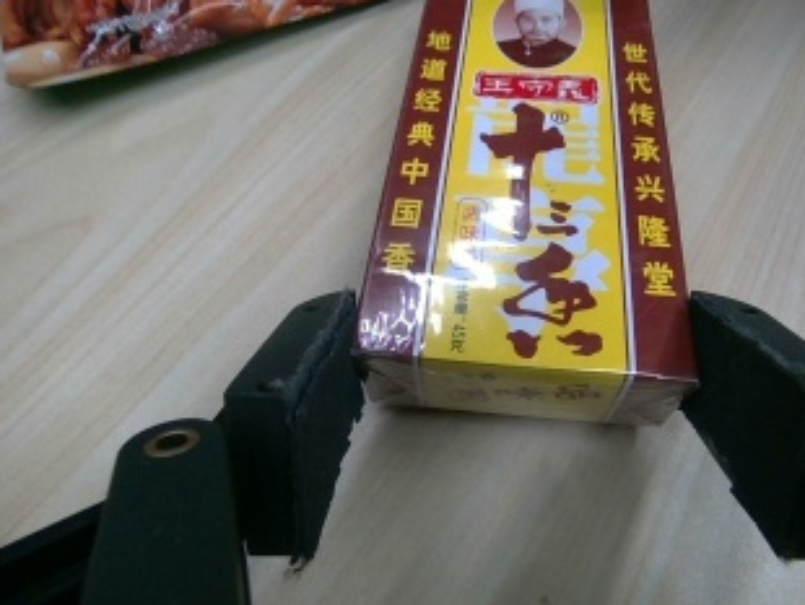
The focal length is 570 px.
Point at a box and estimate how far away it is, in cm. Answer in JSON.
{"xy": [523, 320], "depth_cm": 8.5}
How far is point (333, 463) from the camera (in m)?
0.080
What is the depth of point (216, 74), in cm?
16.7
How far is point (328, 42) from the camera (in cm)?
17.3
